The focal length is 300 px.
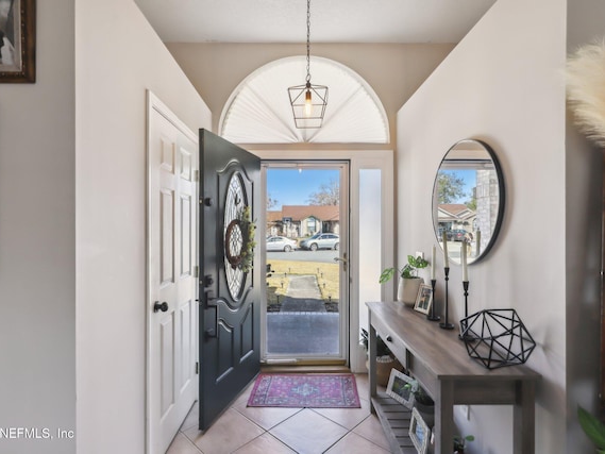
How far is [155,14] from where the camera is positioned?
2395 millimetres

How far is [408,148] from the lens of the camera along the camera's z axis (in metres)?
2.58

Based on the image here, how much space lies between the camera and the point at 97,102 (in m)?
1.21

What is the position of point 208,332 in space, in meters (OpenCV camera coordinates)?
(-0.64, 0.72, 2.04)

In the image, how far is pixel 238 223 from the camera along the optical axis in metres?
2.50

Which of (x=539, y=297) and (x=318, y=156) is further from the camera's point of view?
(x=318, y=156)

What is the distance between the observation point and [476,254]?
160 centimetres

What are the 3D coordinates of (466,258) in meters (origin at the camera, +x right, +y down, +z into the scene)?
(0.86, 0.17, 1.61)

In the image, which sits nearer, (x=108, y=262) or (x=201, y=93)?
(x=108, y=262)

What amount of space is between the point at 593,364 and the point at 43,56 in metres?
2.29

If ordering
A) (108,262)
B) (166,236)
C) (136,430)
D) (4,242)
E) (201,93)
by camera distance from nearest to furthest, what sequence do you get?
1. (4,242)
2. (108,262)
3. (136,430)
4. (166,236)
5. (201,93)

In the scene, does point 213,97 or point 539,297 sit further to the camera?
point 213,97

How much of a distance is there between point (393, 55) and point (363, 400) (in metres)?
3.07

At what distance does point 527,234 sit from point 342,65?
7.50ft

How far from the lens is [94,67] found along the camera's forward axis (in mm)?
1183

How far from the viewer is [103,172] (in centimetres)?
125

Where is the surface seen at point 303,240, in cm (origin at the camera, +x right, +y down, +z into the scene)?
(1, 14, 303)

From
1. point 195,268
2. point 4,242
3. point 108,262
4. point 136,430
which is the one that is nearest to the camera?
point 4,242

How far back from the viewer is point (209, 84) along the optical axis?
112 inches

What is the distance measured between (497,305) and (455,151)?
891 millimetres

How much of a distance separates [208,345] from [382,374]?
1.51m

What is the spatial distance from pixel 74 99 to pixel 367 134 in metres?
2.37

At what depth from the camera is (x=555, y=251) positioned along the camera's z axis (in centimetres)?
115
